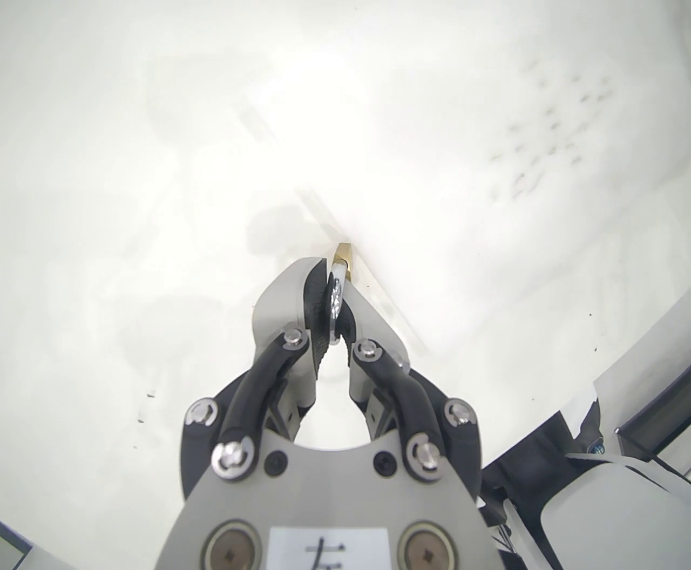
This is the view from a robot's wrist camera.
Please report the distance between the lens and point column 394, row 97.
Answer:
Approx. 14.2 cm
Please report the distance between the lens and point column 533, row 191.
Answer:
Approx. 16.7 cm
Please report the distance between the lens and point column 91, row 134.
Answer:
Approx. 12.7 cm
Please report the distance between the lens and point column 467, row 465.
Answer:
Approx. 6.2 cm
